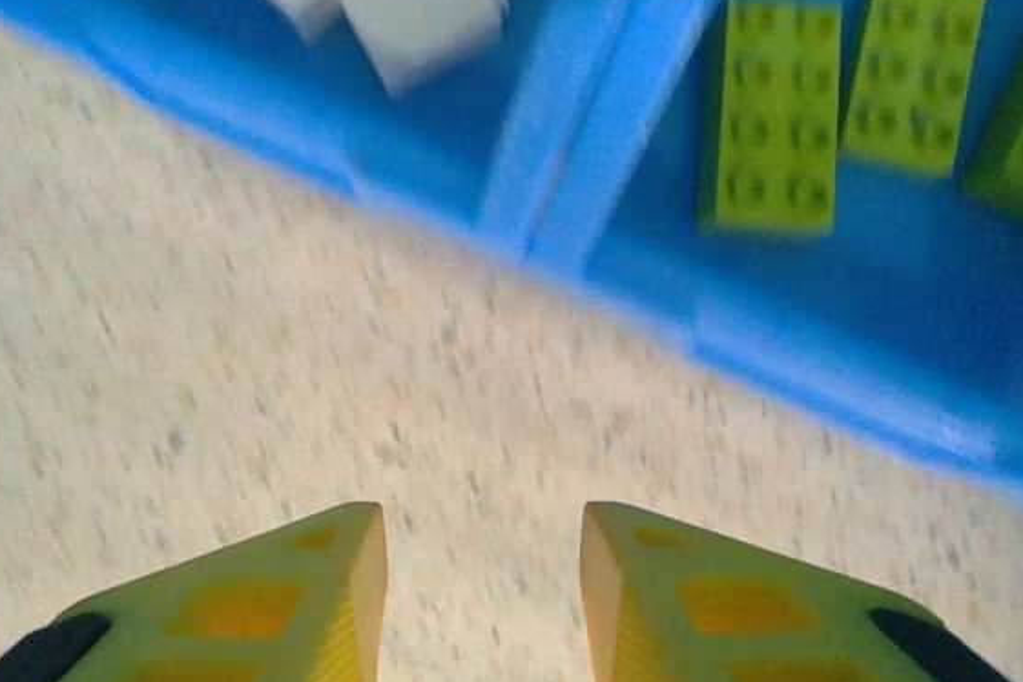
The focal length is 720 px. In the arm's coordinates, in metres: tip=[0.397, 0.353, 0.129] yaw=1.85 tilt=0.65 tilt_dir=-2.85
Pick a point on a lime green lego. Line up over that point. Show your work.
Lime green lego: pixel (1011, 175)
Spot straight below the gripper: (487, 468)
Error right in the picture ≈ 0.143 m
Error up in the picture ≈ 0.077 m
Picture right, in the arm's axes = (cos(yaw), sin(yaw)) = (cos(1.85), sin(1.85)) = (-0.276, 0.961)
Picture up, in the arm's axes = (-sin(yaw), cos(yaw)) = (-0.961, -0.276)
Move = error right * picture right + error up * picture up = 0.143 * (-0.276, 0.961) + 0.077 * (-0.961, -0.276) = (-0.113, 0.116) m
Target = tip + move = (0.397, 0.353) + (-0.113, 0.116) = (0.284, 0.469) m
Distance to move = sqrt((-0.113)^2 + 0.116^2) = 0.162 m
Lined up already (within 0.02 m)? 0.162 >= 0.02, so no
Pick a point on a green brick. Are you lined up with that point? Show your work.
Green brick: pixel (914, 70)
Spot straight below the gripper: (487, 468)
Error right in the picture ≈ 0.124 m
Error up in the picture ≈ 0.110 m
Picture right, in the arm's axes = (cos(yaw), sin(yaw)) = (cos(1.85), sin(1.85)) = (-0.276, 0.961)
Picture up, in the arm's axes = (-sin(yaw), cos(yaw)) = (-0.961, -0.276)
Move = error right * picture right + error up * picture up = 0.124 * (-0.276, 0.961) + 0.110 * (-0.961, -0.276) = (-0.140, 0.089) m
Target = tip + move = (0.397, 0.353) + (-0.140, 0.089) = (0.257, 0.442) m
Distance to move = sqrt((-0.140)^2 + 0.089^2) = 0.166 m
Lined up (within 0.02 m)? 0.166 >= 0.02, so no
